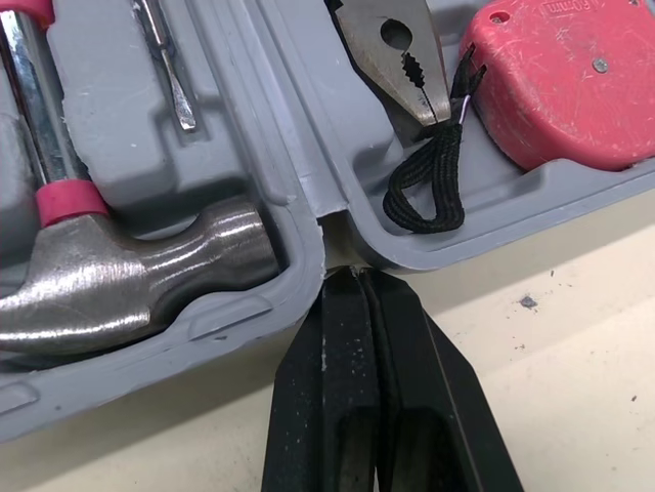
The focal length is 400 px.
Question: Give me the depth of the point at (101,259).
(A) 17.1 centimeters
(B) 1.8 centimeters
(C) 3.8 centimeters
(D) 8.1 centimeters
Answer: D

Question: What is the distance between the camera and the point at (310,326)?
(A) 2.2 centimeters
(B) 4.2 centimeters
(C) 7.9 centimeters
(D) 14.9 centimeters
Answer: C

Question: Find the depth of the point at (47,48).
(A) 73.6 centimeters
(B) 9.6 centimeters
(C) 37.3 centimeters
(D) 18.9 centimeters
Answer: B

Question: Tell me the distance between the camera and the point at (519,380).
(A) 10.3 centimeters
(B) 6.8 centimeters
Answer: A

